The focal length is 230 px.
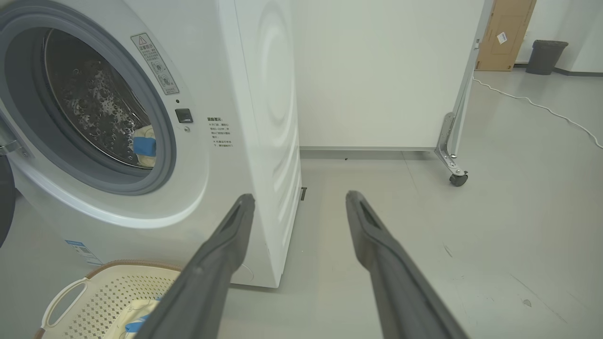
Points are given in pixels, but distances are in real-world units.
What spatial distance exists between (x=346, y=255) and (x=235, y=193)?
0.422 m

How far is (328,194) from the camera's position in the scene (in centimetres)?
90.5

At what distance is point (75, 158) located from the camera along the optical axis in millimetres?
468

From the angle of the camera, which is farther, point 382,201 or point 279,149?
point 382,201

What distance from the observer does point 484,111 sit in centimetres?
144.7

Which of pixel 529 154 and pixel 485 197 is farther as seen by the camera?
pixel 529 154

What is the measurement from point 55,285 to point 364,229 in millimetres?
1009

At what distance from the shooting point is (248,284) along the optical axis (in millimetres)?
575

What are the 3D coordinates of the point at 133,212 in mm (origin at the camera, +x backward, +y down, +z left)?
(-507, 98, 373)

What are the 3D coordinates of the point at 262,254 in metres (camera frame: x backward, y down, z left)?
(-0.496, 0.185, 0.081)

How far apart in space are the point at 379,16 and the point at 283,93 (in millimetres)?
475

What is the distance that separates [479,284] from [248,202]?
28.79 inches

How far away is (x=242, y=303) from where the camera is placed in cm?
57.4

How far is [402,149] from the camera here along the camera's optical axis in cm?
102.7

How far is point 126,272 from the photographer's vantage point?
21.38 inches

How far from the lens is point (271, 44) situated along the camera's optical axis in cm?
42.7

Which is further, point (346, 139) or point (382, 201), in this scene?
point (346, 139)
